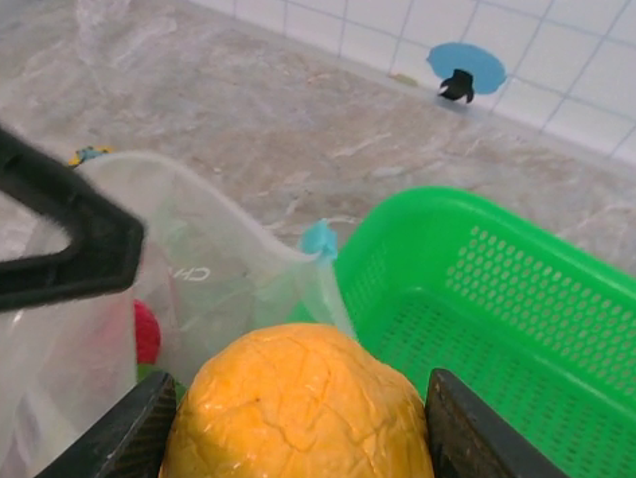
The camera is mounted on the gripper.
Operator: If you measured from the camera, would the point at (x=463, y=199) or the point at (x=217, y=4) be closer?
Robot: The point at (x=463, y=199).
Operator: Which is the far one, the point at (x=363, y=82) or the point at (x=355, y=426)?
Robot: The point at (x=363, y=82).
Operator: Determine whether the point at (x=480, y=446) is positioned farther from the camera than the point at (x=542, y=133). Yes or no?
Robot: No.
Operator: Say the depth of the point at (x=248, y=152). Give it in cm.
Robot: 53.4 cm.
Operator: How long would a straight line from the point at (x=355, y=426) to the point at (x=217, y=4) be, in cm?
Robot: 70.7 cm.
Operator: What is the Euclidean distance between the point at (x=363, y=82) and the point at (x=248, y=152), in cm?
Robot: 17.6 cm.
Operator: what is distance between the point at (x=463, y=199) and the point at (x=542, y=133)
Give it in cm.
Robot: 27.3 cm.
